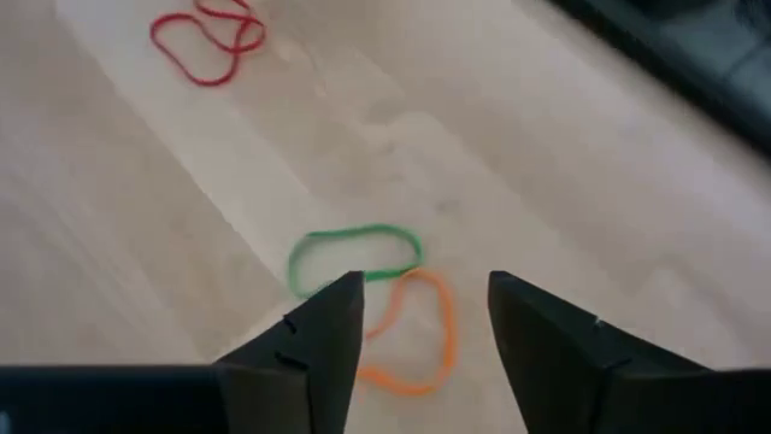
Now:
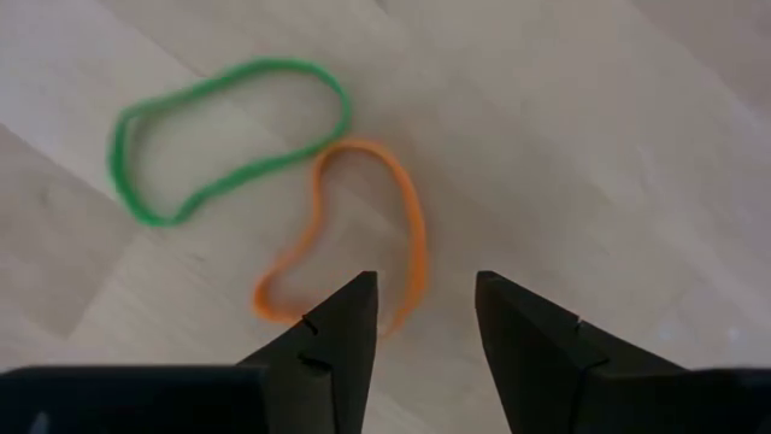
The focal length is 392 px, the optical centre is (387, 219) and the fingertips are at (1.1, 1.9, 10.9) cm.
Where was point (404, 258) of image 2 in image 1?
[441, 346]
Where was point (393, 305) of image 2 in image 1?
[429, 377]
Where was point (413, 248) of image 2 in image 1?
[447, 342]
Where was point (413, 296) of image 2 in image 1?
[444, 373]
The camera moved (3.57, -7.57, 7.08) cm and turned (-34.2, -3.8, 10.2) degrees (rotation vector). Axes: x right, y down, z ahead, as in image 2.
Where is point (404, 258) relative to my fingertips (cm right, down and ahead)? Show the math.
Match in image 1: (441, 346)
Lens distortion: small
Without the rotation = (441, 346) rotated by (34.2, 3.8, -10.2) degrees = (469, 92)
Disparity in y = 92 - 258 = -166 px
Pixels from centre = 92 - 219 = -127 px
Depth = (focal length * move down - pixels from centre * move ahead) / disparity = (392 * (-7.57) - (-127) * 7.08) / (-166) = (-2967.44 - (-899.16)) / (-166) = -2068.28 / (-166) = 12.5 cm
Right of the camera = (x - centre x) * depth / focal length = (404 - 387) * 12.5 / 392 = 0.5 cm
Down from the camera = (y - centre y) * depth / focal length = (258 - 219) * 12.5 / 392 = 1.2 cm
Offset = (right, down, depth) - fingertips = (0.5, 1.2, 12.5) - (1.1, 1.9, 10.9) = (-0.6, -0.7, 1.6) cm
Is that point where the fingertips would close? no
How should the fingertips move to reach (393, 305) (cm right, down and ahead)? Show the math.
Match in image 1: (429, 377)
Lens distortion: small
Without the rotation = (429, 377) rotated by (34.2, 3.8, -10.2) degrees = (459, 123)
Disparity in y = 123 - 305 = -182 px
Pixels from centre = 123 - 219 = -96 px
Depth = (focal length * move down - pixels from centre * move ahead) / disparity = (392 * (-7.57) - (-96) * 7.08) / (-182) = (-2967.44 - (-679.68)) / (-182) = -2287.76 / (-182) = 12.6 cm
Right of the camera = (x - centre x) * depth / focal length = (393 - 387) * 12.6 / 392 = 0.2 cm
Down from the camera = (y - centre y) * depth / focal length = (305 - 219) * 12.6 / 392 = 2.8 cm
Offset = (right, down, depth) - fingertips = (0.2, 2.8, 12.6) - (1.1, 1.9, 10.9) = (-0.9, 0.9, 1.7) cm
Is that point where the fingertips would close? maybe
